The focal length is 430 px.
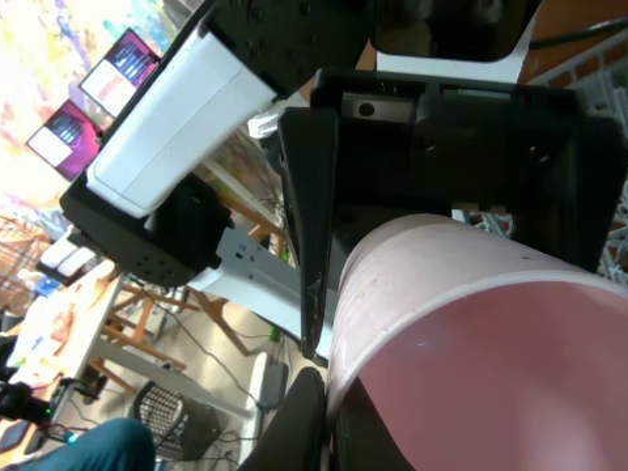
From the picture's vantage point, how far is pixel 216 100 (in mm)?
255

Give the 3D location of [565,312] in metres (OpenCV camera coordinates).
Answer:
(0.067, 0.020, 0.110)

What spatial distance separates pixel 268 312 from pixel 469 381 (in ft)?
1.10

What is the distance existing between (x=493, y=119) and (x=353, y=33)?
9.1 centimetres

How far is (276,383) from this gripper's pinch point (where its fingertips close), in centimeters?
206.3

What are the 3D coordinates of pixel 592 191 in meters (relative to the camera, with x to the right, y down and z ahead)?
(0.090, -0.014, 0.134)

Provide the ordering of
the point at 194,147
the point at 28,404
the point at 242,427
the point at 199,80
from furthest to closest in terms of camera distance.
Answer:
the point at 242,427 → the point at 28,404 → the point at 194,147 → the point at 199,80

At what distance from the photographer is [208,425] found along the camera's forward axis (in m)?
2.16

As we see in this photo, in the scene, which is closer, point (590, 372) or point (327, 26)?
point (590, 372)

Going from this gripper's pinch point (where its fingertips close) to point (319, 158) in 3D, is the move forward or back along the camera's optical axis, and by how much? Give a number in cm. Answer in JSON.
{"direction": "forward", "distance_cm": 4.4}

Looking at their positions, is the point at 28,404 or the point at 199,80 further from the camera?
the point at 28,404

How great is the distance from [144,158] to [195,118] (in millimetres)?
62

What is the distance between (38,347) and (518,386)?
6.402 feet

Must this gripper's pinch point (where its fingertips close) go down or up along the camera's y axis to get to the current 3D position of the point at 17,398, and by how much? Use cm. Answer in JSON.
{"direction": "down", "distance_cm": 47.5}

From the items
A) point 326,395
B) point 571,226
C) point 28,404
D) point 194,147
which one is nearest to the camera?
point 326,395

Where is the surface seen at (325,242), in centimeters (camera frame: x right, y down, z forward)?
(0.4, 0.2, 13.2)

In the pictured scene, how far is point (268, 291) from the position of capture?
1.397 ft

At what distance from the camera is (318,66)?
21.8 centimetres

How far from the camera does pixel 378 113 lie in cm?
16.2

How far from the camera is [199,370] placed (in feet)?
8.30

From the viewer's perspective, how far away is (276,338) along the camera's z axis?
226.3 cm

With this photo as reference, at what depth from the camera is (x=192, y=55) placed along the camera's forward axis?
235mm

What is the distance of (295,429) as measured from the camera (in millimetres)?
66

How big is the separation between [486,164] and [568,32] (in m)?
0.68

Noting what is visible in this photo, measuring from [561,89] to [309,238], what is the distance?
112mm

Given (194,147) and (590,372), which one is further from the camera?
(194,147)

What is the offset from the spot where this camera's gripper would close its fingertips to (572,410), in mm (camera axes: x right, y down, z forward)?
(66, 12, 16)
